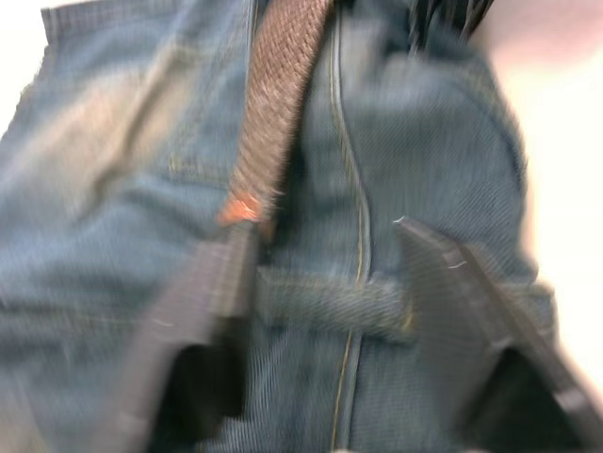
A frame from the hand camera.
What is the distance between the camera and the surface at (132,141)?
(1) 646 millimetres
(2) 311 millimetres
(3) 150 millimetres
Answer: (3) 150 millimetres
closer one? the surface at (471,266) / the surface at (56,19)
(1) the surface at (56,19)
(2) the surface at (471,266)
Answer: (2) the surface at (471,266)
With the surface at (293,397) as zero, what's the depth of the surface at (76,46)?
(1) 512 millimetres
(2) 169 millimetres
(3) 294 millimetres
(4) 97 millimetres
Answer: (4) 97 millimetres
